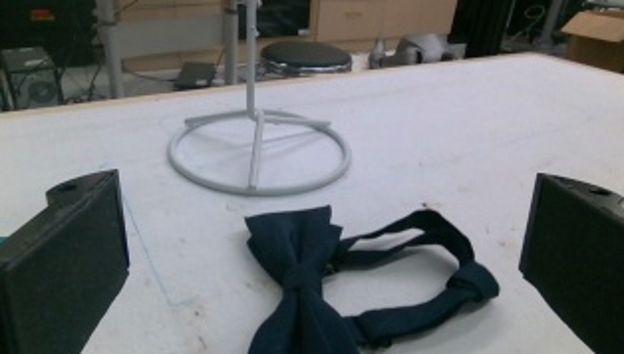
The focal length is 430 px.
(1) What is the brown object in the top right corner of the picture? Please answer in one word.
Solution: Box
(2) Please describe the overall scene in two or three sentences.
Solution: A dark navy bow tie with a looped strap lies on a white tabletop between two black gripper jaws. Behind it stands a pale metal stand with a circular base. The background shows a cluttered room with a round-seated stool, wooden cabinets and a cardboard box.
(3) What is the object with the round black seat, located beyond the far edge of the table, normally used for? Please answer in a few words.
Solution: Sitting on
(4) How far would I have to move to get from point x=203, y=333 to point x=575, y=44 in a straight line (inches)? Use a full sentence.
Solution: As the crow flies, point x=203, y=333 to point x=575, y=44 is 94.6 in.
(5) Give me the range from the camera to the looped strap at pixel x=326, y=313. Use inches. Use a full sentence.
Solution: The looped strap at pixel x=326, y=313 lies at roughly 6.7 in from the camera.
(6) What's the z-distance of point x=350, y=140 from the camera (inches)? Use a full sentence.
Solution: Point x=350, y=140 sits 14.2 in from the camera.
